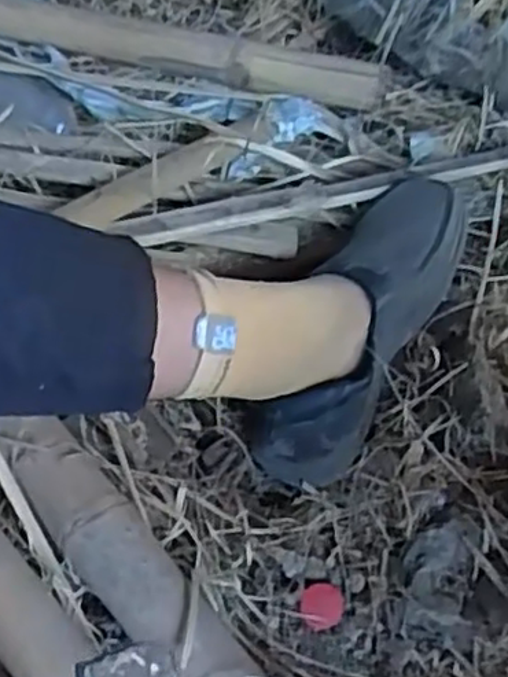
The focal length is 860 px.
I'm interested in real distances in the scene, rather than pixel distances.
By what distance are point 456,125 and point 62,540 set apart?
1.665ft

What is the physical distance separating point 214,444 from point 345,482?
10.0cm

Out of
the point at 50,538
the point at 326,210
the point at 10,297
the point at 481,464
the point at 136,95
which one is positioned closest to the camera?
the point at 10,297

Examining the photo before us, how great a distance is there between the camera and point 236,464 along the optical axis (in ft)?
2.08

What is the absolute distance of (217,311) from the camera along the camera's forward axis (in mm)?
553

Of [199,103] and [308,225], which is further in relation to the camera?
[199,103]

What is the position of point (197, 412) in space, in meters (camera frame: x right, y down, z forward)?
(-0.042, 0.055, 0.635)

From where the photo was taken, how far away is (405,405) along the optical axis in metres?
0.62

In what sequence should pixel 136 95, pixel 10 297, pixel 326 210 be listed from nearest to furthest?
pixel 10 297, pixel 326 210, pixel 136 95

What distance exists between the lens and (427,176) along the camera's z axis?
733 millimetres

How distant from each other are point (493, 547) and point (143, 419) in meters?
0.26

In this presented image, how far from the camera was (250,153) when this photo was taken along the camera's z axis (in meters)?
0.74

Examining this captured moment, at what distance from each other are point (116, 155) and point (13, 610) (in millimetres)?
401

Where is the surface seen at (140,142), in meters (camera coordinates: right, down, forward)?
(-0.100, -0.171, 0.761)

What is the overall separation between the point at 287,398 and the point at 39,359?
182 millimetres

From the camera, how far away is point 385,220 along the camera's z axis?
2.265ft

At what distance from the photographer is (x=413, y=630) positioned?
569 millimetres

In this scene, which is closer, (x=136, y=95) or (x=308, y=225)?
(x=308, y=225)

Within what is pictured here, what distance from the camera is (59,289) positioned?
490mm

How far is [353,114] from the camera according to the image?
0.82 m

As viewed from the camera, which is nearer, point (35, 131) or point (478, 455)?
point (478, 455)

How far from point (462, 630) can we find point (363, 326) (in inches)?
8.47

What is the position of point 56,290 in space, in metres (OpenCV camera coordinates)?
(-0.113, -0.027, 0.489)
